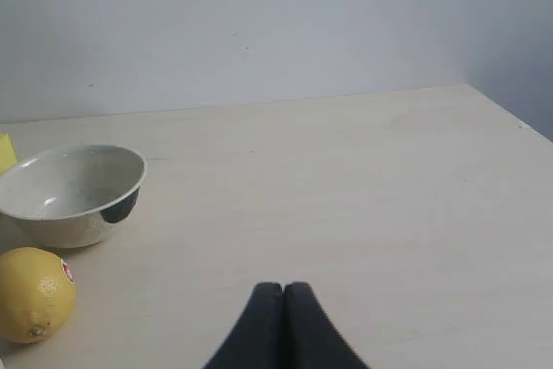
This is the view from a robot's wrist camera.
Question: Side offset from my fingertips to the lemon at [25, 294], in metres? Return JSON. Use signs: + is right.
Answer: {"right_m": -0.161}

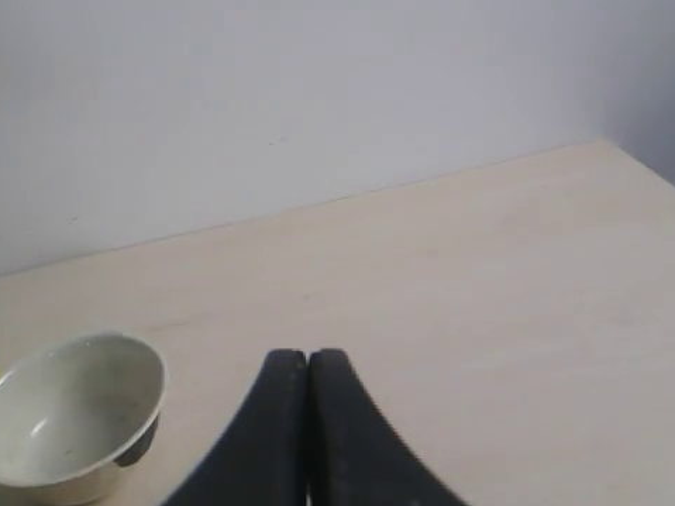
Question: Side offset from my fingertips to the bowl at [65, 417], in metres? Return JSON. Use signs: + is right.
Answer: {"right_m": -0.160}

